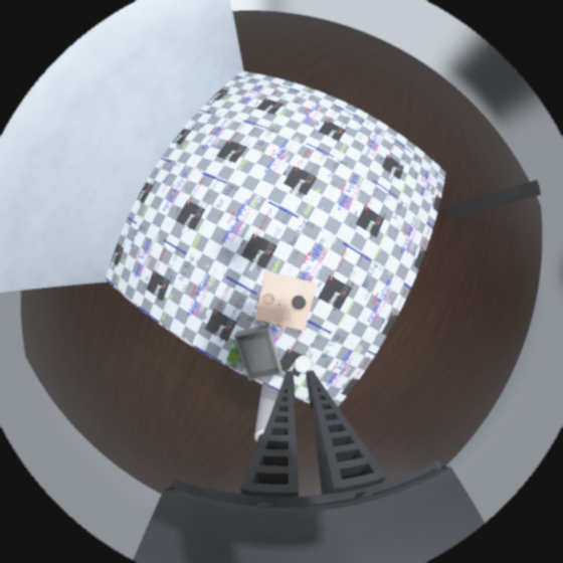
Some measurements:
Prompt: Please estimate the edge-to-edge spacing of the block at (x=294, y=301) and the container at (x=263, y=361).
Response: 12 millimeters.

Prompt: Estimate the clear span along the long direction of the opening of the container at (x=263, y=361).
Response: 123 millimeters.

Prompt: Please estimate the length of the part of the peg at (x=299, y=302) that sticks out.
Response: 11 millimeters.

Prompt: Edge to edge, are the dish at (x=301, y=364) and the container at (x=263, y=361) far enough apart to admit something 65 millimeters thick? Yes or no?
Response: No.

